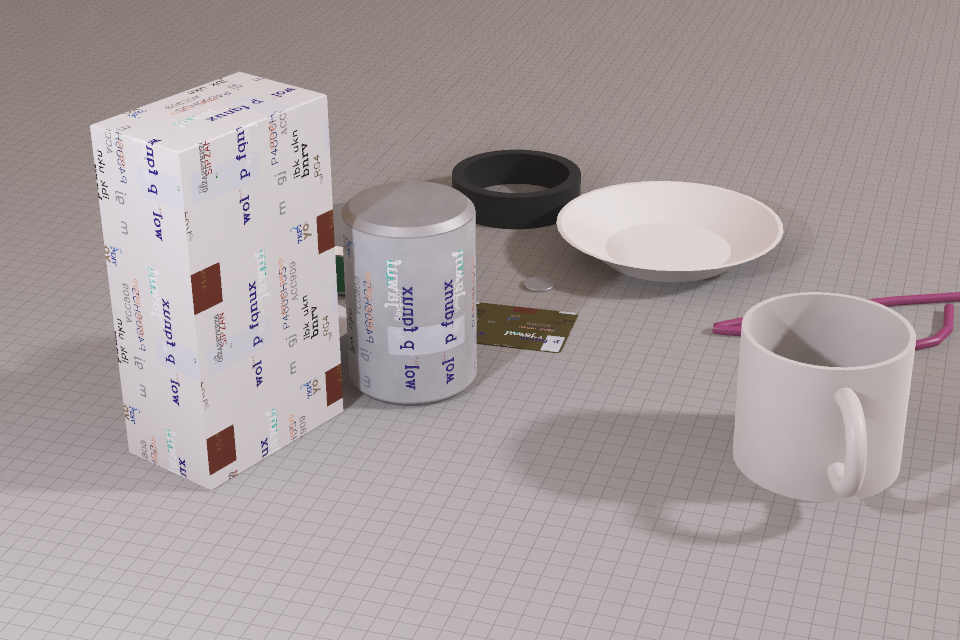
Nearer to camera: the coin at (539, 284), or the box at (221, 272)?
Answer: The box is closer.
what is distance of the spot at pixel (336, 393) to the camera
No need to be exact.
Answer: Around 92 centimetres.
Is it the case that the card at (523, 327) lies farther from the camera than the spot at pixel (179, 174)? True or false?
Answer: True
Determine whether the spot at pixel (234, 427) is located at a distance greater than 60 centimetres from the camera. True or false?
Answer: True
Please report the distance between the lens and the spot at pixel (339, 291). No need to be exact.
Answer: About 106 centimetres.
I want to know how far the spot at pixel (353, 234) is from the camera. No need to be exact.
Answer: About 90 centimetres from the camera.
